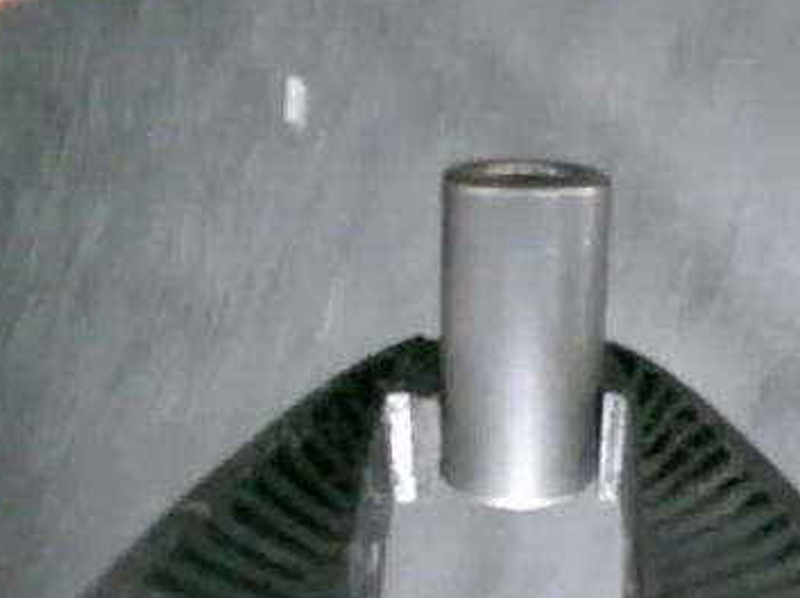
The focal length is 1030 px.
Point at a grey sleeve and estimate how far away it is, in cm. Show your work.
Location: (524, 284)
Opposite edges: (521, 508), (527, 162)
Size in the image = sqrt((527 - 521)^2 + (508 - 162)^2) = 346 px
Real size ≈ 4.2 cm
Distance = focal length * real size / size in the image = 1030 * 4.2 / 346 = 12.5 cm
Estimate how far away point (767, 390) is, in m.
0.252
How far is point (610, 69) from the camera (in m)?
0.216
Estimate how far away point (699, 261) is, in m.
0.238
